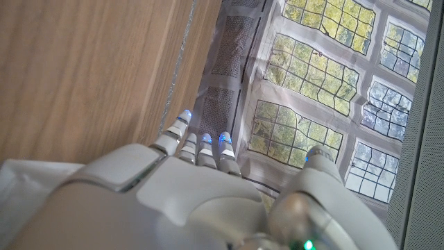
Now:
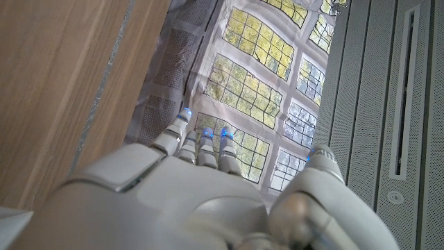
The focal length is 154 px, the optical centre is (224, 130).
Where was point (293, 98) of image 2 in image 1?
[375, 77]
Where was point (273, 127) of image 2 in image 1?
[348, 114]
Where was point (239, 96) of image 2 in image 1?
[304, 79]
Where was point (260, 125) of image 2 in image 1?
[330, 112]
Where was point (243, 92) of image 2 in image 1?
[309, 74]
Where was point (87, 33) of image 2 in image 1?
[169, 12]
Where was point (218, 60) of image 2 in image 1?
[278, 41]
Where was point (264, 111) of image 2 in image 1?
[335, 95]
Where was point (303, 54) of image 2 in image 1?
[389, 17]
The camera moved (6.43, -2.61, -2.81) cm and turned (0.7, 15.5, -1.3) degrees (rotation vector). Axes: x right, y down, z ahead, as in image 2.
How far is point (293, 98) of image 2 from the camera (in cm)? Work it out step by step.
Same point in image 1: (375, 77)
Lens distortion: small
Without the rotation = (375, 77) rotated by (-0.7, -15.5, 1.3) degrees = (310, 91)
Shift in x = 310 - 293 = 17 px
Pixels from centre = 310 - 224 = 86 px
Depth = (focal length × move right - pixels from centre × move ahead) / shift = (154 × 6.43 - 86 × (-2.81)) / 17 = (990.22 - (-241.66)) / 17 = 1231.88 / 17 = 72.5 cm
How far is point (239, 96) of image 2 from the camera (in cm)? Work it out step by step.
Same point in image 1: (304, 79)
Lens distortion: small
Without the rotation = (304, 79) rotated by (-0.7, -15.5, 1.3) degrees = (257, 87)
Shift in x = 257 - 239 = 18 px
Pixels from centre = 257 - 224 = 33 px
Depth = (focal length × move right - pixels from centre × move ahead) / shift = (154 × 6.43 - 33 × (-2.81)) / 18 = (990.22 - (-92.73)) / 18 = 1082.95 / 18 = 60.2 cm
